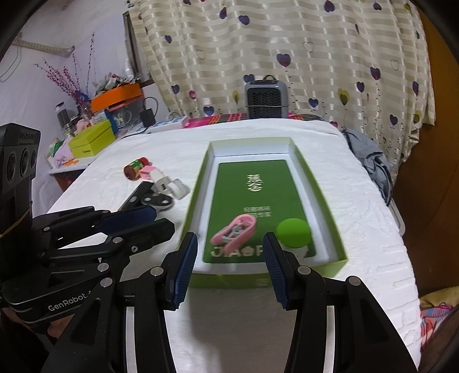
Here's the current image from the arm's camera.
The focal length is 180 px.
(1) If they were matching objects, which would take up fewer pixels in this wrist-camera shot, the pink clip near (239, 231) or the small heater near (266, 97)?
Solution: The small heater.
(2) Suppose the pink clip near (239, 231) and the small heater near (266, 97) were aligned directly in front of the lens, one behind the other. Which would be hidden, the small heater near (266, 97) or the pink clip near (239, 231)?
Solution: The small heater.
